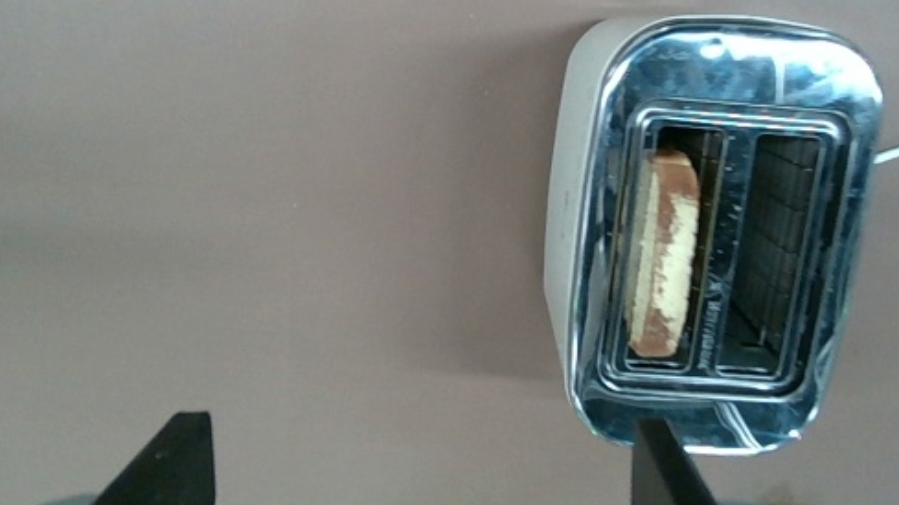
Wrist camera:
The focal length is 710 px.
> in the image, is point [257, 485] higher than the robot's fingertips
No.
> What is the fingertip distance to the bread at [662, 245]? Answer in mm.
Approximately 204 millimeters.
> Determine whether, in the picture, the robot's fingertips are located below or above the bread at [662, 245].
Below.
